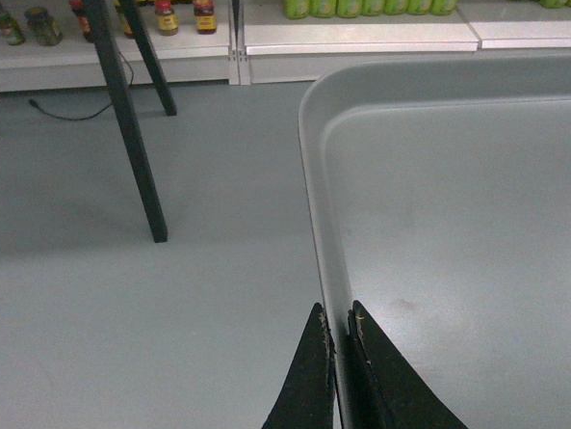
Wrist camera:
Measure how much further back the spot at pixel <454, 84> is relative to the spot at pixel <425, 303>. In millimeters, please. A rough figure will do. Say it as you would aloud. Forty-four millimetres
i need the depth for the spot at pixel <315, 394>
In millimeters, please. A rough figure will do. Say it as you would aloud. Sixty-seven millimetres
From the spot at pixel <425, 303>, how far is the spot at pixel <387, 255>? In millimeters, please. A rough figure will do. Say it as you would aloud. Eighteen millimetres
i need the depth for the spot at pixel <312, 90>
In millimeters, please. A rough figure will do. Say it as you would aloud. One hundred forty-seven millimetres
